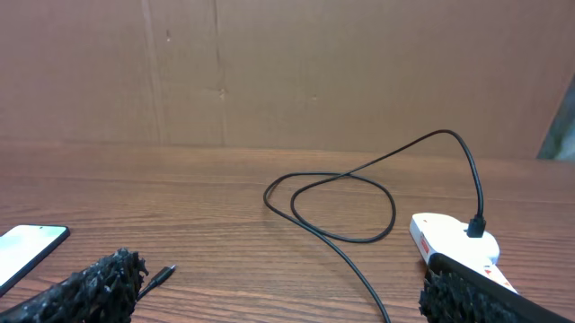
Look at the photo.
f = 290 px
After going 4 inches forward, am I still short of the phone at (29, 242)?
yes
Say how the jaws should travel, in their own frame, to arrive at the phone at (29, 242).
Move 31.6 centimetres left, 16.8 centimetres down and 20.7 centimetres forward.
